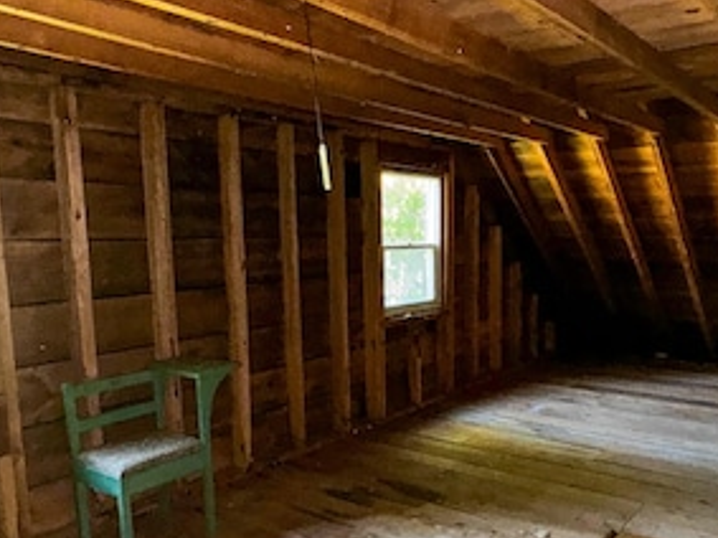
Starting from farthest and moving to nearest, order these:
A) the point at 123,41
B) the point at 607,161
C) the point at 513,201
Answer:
the point at 513,201, the point at 607,161, the point at 123,41

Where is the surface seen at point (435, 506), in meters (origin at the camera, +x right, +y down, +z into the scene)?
(0.40, 1.19, 3.10)

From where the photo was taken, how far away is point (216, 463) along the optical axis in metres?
3.59

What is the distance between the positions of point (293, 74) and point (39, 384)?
1744mm

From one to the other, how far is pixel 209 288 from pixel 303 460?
3.89 ft

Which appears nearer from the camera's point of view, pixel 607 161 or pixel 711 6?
pixel 711 6

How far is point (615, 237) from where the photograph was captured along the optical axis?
5.37 metres

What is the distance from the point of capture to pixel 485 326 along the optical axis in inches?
229

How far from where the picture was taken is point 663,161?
4363 millimetres

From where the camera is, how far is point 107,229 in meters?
3.17

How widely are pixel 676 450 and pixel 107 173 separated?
3477mm

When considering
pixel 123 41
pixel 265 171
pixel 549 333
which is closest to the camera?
pixel 123 41

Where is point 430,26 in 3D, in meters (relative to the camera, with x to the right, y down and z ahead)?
(0.28, -0.88, 2.44)

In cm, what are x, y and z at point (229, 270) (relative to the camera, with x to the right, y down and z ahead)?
(-68, 3, 364)

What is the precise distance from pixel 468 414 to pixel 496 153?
82.1 inches

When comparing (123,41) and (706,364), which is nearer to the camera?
(123,41)

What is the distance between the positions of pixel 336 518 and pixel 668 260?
12.4ft

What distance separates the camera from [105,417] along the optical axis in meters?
3.00

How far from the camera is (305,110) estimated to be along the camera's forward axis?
12.4ft

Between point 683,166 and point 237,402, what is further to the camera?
point 683,166

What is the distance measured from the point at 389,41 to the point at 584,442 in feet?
8.83

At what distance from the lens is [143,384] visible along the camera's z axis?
128 inches

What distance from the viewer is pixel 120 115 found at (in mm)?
3188
